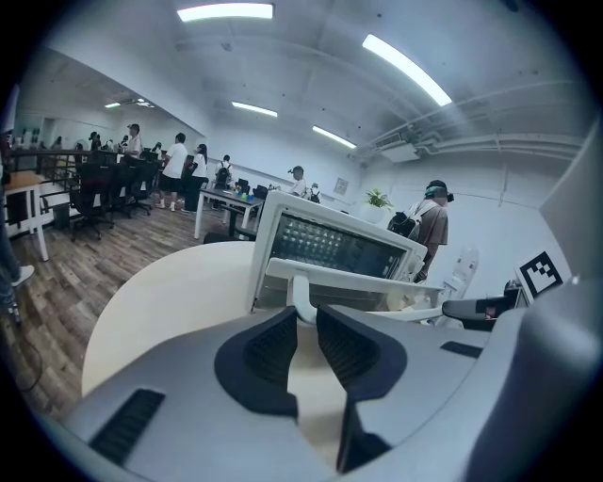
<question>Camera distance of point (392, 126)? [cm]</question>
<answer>Point (392, 126) appears at a camera distance of 241 centimeters.</answer>
